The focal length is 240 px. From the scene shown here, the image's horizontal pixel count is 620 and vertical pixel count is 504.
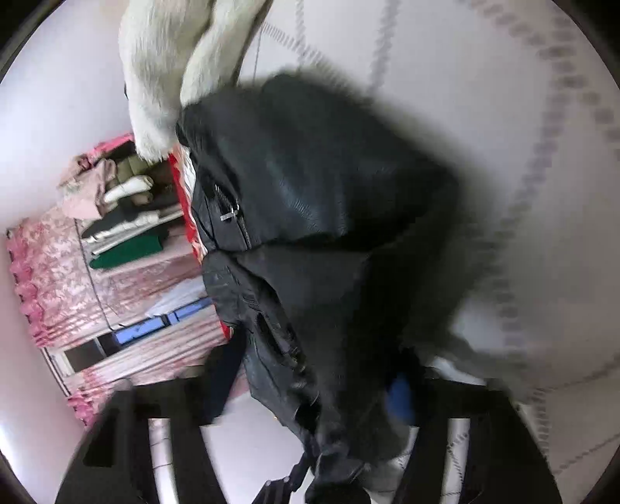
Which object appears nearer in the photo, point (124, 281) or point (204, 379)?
point (204, 379)

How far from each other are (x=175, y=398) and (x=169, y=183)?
1.90 metres

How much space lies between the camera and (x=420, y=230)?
0.223 feet

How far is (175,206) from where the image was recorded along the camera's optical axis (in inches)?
60.20

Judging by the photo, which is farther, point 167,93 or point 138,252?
point 138,252

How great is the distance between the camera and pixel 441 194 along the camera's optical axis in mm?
67

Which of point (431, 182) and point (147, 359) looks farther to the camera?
point (147, 359)

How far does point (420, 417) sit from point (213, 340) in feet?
8.08

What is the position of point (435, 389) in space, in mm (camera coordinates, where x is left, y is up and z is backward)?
(-47, -44, -67)

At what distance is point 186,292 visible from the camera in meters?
1.91

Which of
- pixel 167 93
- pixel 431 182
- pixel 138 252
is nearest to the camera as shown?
pixel 431 182

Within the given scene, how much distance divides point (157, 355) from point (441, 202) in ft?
8.44

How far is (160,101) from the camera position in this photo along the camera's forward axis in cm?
19.9

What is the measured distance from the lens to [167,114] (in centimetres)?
22.9

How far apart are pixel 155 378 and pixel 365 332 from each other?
8.768ft

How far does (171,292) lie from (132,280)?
39.0 cm

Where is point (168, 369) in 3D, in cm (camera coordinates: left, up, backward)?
(135.9, -106.2, -201.5)

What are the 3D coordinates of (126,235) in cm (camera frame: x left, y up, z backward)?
(127.4, 21.6, -139.8)

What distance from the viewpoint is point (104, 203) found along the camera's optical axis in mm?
1229

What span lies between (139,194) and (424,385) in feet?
6.02

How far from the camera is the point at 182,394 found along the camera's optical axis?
0.07m

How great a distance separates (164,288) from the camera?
1.88m

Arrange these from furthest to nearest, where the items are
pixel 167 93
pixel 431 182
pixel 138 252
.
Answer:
pixel 138 252
pixel 167 93
pixel 431 182
